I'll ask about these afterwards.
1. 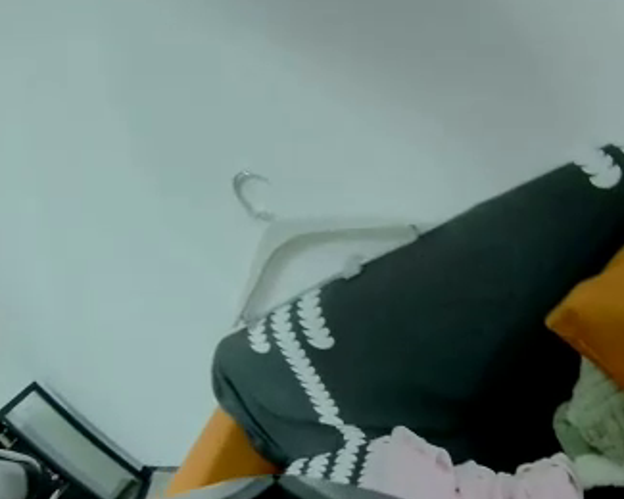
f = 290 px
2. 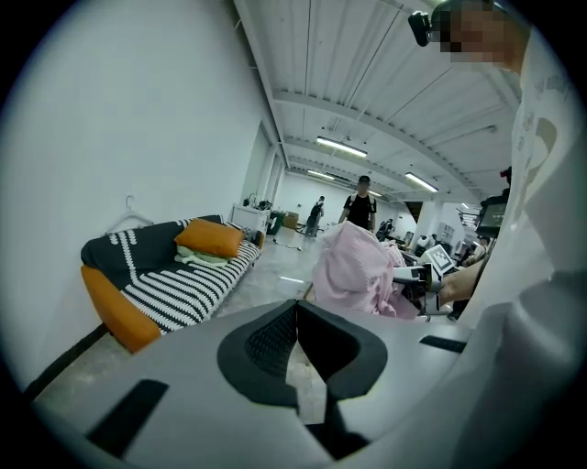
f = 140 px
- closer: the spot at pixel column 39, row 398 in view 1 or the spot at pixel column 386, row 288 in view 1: The spot at pixel column 386, row 288 in view 1
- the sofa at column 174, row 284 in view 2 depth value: 66 cm
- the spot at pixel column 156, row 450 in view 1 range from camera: 87 cm
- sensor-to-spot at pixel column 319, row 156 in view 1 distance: 42 cm
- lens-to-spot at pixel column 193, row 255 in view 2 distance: 96 cm
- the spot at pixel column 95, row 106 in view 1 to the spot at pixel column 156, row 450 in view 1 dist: 116 cm
